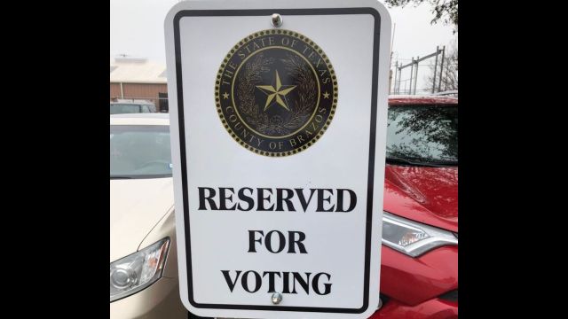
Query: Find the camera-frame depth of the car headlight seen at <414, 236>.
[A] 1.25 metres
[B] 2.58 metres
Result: B
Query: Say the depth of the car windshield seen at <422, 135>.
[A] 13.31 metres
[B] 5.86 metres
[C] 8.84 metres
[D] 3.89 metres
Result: D
